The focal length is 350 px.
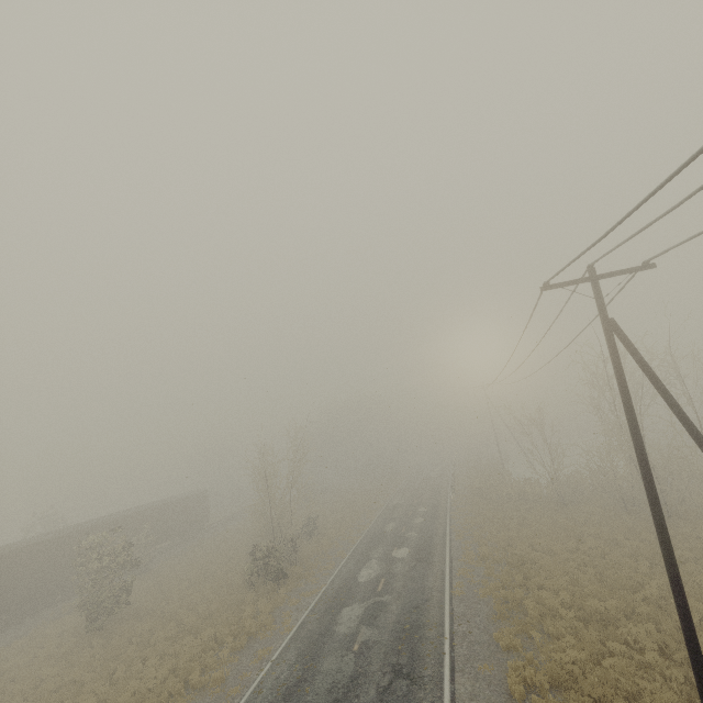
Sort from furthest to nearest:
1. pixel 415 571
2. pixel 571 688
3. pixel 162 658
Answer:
pixel 415 571
pixel 162 658
pixel 571 688

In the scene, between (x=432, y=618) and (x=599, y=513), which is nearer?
(x=432, y=618)

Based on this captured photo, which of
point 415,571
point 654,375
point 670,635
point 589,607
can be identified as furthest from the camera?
point 415,571

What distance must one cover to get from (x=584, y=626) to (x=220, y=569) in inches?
1021

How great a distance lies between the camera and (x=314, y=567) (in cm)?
2492

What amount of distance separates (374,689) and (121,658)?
1363 centimetres

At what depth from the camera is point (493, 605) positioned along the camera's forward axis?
14.9 m

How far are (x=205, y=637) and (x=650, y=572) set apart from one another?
21.5 m

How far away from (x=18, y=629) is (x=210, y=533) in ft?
65.4

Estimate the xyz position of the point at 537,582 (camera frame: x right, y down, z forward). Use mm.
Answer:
(9054, 11244, 17094)

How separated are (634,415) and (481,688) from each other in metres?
9.98

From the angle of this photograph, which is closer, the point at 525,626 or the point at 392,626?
the point at 525,626

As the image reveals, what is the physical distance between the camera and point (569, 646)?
12609 mm

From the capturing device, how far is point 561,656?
11.6 metres

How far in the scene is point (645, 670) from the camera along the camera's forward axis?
440 inches

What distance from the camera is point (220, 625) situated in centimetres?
1808

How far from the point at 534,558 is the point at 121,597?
24.9 metres

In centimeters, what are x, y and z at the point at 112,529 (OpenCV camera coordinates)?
(-1432, 1070, 2106)

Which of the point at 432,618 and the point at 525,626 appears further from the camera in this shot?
the point at 432,618

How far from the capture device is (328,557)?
26375 mm
